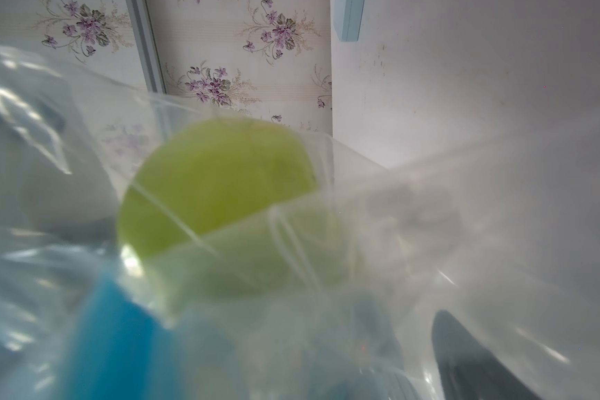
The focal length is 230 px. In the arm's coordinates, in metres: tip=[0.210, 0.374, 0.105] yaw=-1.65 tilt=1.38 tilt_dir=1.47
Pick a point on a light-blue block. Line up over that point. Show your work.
Light-blue block: at (348, 17)
Spot straight below the gripper: (528, 289)
Gap right in the image ~ -0.308 m
Gap up in the image ~ 0.150 m
Image right, in the arm's axes = (cos(yaw), sin(yaw)) = (cos(-1.65), sin(-1.65)) = (-0.079, -0.997)
Image up, in the arm's axes = (-sin(yaw), cos(yaw)) = (0.997, -0.079)
Move = gap right * image right + gap up * image up = -0.308 * (-0.079, -0.997) + 0.150 * (0.997, -0.079) = (0.174, 0.295) m
Target = tip + move = (0.210, 0.374) + (0.174, 0.295) = (0.384, 0.669) m
Length of the move = sqrt(0.174**2 + 0.295**2) = 0.342 m
Lined up before the move (within 0.02 m)? 0.342 >= 0.02, so no
